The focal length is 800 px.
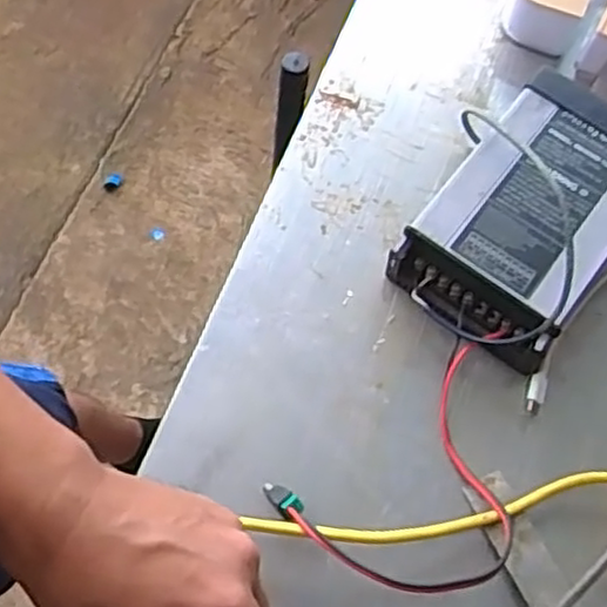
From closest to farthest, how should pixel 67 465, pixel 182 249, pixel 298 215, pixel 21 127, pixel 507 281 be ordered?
pixel 67 465 → pixel 507 281 → pixel 298 215 → pixel 182 249 → pixel 21 127

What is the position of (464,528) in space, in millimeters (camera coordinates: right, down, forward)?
(93, 129, 461)

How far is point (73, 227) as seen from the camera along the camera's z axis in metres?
1.44

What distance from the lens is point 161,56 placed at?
161.4 centimetres

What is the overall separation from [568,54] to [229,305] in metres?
0.32

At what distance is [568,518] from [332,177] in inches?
10.63

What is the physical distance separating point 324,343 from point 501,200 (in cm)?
14.6

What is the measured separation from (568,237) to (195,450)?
26.4 centimetres

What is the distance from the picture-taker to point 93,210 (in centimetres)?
146.1

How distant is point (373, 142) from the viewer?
1.900 feet

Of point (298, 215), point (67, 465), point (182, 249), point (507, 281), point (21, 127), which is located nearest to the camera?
point (67, 465)

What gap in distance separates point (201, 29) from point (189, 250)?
0.54 meters

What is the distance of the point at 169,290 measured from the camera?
1369mm

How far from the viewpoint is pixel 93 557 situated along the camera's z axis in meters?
0.32

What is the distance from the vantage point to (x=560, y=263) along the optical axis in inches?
19.07

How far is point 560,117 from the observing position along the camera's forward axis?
527 mm

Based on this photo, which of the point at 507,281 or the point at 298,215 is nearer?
the point at 507,281

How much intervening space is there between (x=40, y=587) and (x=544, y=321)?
30.4 cm

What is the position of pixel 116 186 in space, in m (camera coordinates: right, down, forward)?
(-0.345, -0.217, 1.479)

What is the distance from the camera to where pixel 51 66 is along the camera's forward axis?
160.0 cm

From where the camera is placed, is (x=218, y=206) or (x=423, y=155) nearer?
(x=423, y=155)

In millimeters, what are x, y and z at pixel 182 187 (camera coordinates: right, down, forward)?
(-223, -215, 1473)

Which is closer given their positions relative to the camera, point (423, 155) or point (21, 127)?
point (423, 155)
